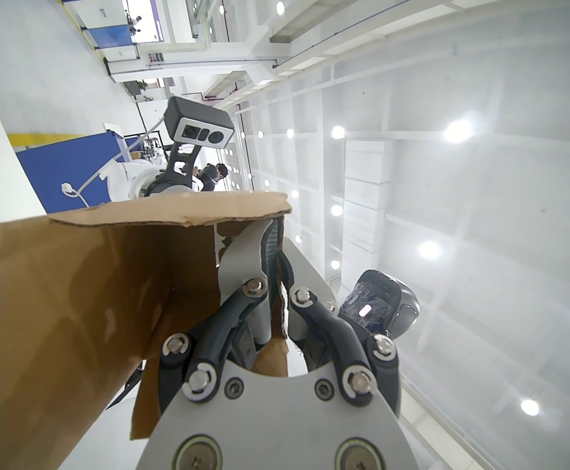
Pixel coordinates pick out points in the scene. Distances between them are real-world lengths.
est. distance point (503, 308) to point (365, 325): 146.6 in
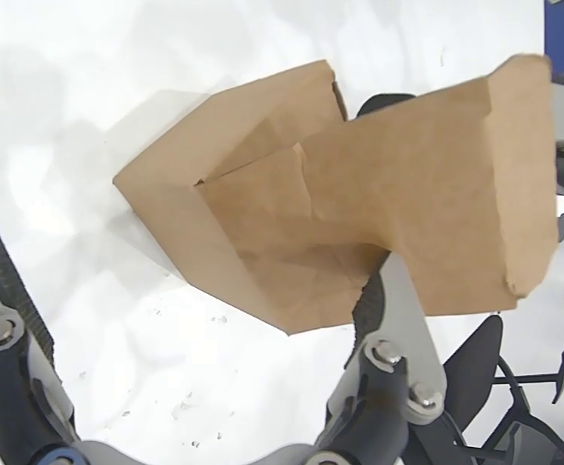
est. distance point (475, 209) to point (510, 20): 18.7 in
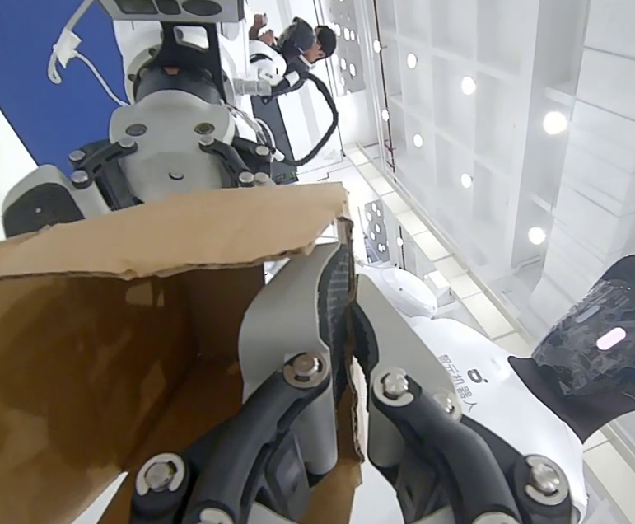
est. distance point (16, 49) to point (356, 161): 289.9 in
